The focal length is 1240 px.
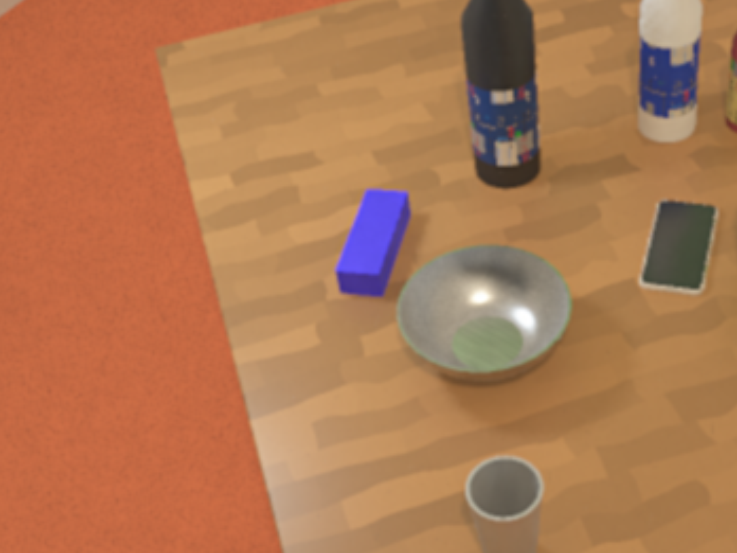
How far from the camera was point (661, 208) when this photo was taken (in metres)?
1.512

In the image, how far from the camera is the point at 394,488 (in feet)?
4.204

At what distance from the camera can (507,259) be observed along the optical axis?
142.4cm

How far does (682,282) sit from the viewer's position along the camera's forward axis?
1.418 metres

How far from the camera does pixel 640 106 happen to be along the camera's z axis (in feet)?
5.278

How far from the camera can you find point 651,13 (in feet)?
4.900

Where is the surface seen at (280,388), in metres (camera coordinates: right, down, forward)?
(-0.097, 0.125, 1.400)

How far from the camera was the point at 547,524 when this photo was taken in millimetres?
1224

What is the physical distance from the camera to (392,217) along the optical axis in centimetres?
152.0

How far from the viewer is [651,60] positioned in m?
1.536
